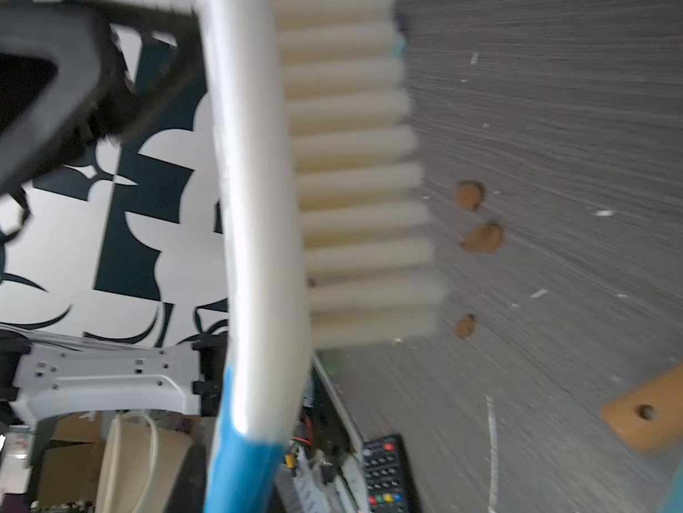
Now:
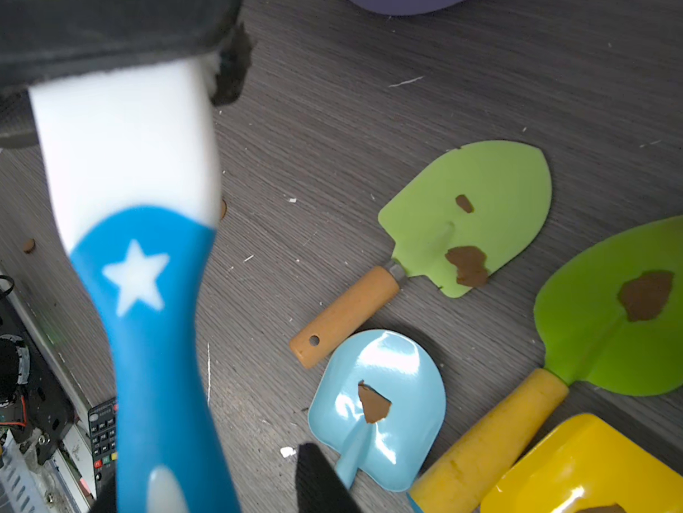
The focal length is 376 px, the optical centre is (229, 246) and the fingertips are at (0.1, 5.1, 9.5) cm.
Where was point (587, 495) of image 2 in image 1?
out of view
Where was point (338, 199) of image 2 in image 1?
out of view
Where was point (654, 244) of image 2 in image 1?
out of view
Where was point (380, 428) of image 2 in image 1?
out of view
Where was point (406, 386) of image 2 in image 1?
out of view
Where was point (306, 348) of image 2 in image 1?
[631, 421]
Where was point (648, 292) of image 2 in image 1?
out of view
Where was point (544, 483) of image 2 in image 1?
out of view
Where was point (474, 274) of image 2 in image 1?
out of view
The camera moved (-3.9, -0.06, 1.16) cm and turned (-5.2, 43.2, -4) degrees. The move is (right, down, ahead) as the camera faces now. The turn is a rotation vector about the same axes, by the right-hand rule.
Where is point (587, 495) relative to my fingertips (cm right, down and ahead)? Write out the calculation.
In image 1: out of view, so can't triangulate
Estimated depth ≈ 18.8 cm
Right of the camera ≈ 18.0 cm
Down from the camera ≈ 11.6 cm
Offset = (right, down, depth) - fingertips = (18.0, 11.6, 18.8) - (0.1, 5.1, 9.5) = (17.9, 6.5, 9.3) cm
Is that point where the fingertips would close? no
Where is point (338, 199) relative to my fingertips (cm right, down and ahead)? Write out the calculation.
In image 1: out of view, so can't triangulate
Estimated depth ≈ 28.6 cm
Right of the camera ≈ 8.3 cm
Down from the camera ≈ -3.3 cm
Offset = (right, down, depth) - fingertips = (8.3, -3.3, 28.6) - (0.1, 5.1, 9.5) = (8.2, -8.4, 19.1) cm
Is that point where the fingertips would close? no
